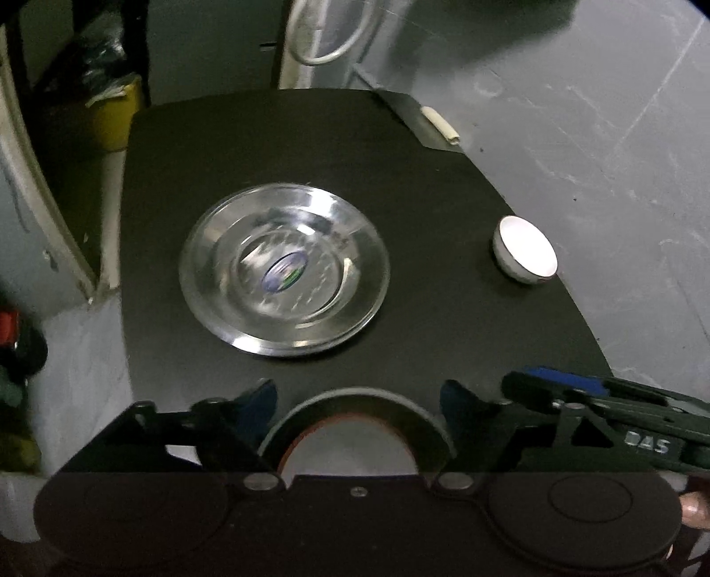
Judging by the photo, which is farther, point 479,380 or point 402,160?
point 402,160

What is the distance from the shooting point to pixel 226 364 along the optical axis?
0.235 m

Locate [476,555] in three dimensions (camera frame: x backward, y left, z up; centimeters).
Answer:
(-3.8, -1.8, -3.8)

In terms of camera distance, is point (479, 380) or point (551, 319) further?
point (551, 319)

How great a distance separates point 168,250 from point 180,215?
44 millimetres

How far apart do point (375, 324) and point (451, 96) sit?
0.425 meters

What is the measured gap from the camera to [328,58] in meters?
0.555

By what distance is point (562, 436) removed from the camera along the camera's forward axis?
76mm

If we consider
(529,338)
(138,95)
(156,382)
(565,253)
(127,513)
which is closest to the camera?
(127,513)

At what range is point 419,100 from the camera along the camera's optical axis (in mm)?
523

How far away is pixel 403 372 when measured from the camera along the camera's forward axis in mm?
269

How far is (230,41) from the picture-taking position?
74.9cm

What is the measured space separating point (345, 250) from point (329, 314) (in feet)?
0.227

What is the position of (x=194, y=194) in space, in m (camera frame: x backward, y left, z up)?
(-0.304, 0.172, 0.116)

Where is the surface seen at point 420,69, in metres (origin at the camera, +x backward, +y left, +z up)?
(-0.488, -0.113, 0.431)

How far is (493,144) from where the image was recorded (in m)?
0.424

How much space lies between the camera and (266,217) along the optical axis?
0.290 meters

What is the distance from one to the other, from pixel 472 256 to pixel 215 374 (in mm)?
290

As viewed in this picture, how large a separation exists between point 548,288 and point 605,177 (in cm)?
16.1

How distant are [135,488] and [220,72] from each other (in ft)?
3.949

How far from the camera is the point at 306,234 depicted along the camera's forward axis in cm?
30.1

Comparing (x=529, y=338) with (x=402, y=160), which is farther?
(x=402, y=160)

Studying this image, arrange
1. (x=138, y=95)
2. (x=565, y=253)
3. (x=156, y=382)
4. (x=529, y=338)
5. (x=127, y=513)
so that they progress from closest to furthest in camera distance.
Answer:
1. (x=127, y=513)
2. (x=156, y=382)
3. (x=529, y=338)
4. (x=565, y=253)
5. (x=138, y=95)
